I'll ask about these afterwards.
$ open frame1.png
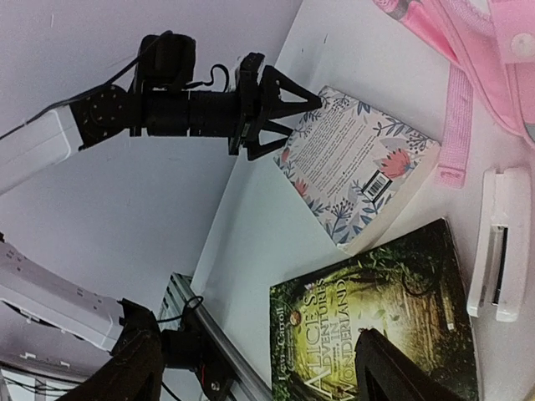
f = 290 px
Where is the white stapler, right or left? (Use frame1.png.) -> right
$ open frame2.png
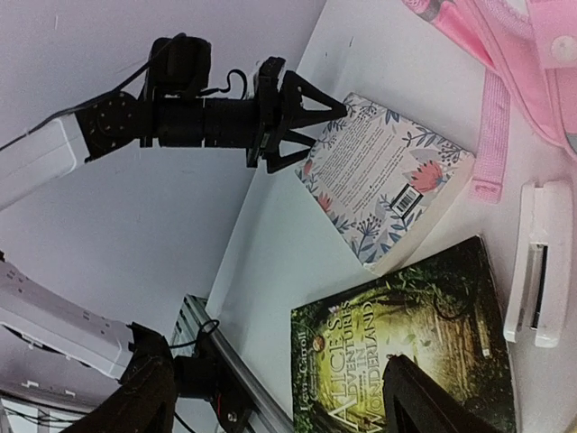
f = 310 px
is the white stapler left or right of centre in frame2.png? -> right
